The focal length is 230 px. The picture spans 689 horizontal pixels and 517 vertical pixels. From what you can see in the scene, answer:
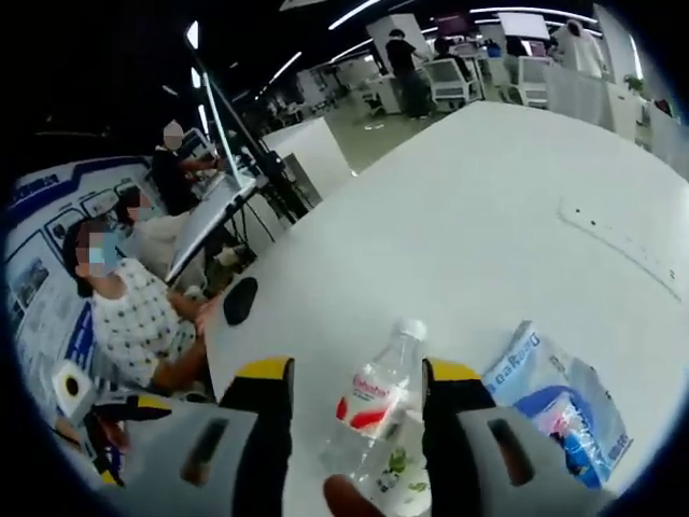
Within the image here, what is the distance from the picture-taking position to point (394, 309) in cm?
26.2

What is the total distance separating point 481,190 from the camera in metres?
0.33

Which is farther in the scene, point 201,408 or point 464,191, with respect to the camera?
point 464,191

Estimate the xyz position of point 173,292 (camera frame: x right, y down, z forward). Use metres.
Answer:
(-0.744, 0.127, 0.706)

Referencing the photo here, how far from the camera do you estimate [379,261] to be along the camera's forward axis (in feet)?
1.06

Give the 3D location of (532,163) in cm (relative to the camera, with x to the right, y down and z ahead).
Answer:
(35.4, -19.6, 31.3)

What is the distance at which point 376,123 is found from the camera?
3452mm

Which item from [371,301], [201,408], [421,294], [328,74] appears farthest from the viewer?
[328,74]

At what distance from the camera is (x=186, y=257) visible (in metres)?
0.34

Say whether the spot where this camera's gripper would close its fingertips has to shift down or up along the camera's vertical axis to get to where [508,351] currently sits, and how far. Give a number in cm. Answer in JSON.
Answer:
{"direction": "down", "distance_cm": 2.3}

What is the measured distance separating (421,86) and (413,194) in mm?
3134

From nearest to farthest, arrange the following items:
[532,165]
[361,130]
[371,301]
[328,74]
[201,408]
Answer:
1. [201,408]
2. [371,301]
3. [532,165]
4. [361,130]
5. [328,74]

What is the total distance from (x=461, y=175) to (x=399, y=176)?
133mm

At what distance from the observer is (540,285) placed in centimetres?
19.2

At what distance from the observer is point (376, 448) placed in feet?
0.44

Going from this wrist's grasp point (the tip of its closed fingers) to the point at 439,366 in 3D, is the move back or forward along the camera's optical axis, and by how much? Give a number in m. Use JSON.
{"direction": "back", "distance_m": 0.035}

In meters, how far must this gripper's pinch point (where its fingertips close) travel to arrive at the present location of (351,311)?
0.16

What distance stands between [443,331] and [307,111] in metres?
5.91

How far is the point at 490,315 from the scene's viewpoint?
0.674 ft

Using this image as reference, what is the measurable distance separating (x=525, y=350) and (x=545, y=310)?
0.210 feet

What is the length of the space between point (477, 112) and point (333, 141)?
4.691 ft

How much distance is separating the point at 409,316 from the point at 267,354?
208mm

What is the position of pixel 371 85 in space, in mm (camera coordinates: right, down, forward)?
(323, -3255, 3241)

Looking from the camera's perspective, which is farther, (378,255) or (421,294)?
(378,255)

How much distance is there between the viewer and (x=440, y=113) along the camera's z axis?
8.761ft

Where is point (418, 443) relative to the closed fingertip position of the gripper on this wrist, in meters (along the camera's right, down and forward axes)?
(0.032, 0.068, -0.015)

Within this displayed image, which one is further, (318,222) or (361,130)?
(361,130)
